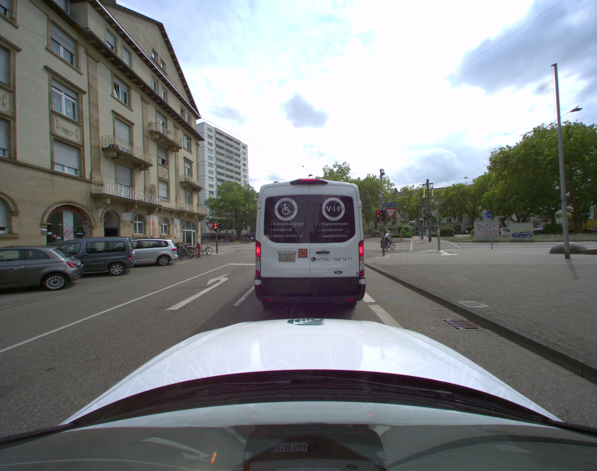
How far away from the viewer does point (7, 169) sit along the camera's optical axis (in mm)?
11048

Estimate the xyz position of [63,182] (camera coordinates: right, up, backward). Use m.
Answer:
(-14.53, 3.07, -13.56)

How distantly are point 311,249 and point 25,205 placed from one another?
1675 centimetres

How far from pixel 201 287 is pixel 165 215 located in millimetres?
20065

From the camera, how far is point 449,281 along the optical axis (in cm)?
618

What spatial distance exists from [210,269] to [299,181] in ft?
31.2

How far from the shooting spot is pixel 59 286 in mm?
8112

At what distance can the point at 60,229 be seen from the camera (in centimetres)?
1604

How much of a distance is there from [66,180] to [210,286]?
567 inches

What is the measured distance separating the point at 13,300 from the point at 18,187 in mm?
8958

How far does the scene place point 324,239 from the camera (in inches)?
154

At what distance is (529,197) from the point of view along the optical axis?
41.3 meters

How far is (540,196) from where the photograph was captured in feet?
133

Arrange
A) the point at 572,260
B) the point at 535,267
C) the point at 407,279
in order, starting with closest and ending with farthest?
the point at 407,279 < the point at 535,267 < the point at 572,260

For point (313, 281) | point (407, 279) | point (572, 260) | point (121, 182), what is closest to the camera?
point (313, 281)

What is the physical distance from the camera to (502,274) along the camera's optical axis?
6717 mm

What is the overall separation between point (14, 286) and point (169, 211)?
18.2m

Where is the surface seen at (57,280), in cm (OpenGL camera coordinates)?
(-841, -156, -767)

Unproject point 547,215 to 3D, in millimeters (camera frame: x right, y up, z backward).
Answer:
(66331, 5010, -60539)

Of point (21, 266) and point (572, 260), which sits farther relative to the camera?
point (572, 260)

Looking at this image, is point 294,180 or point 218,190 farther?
point 218,190

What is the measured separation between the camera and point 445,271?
7640 millimetres
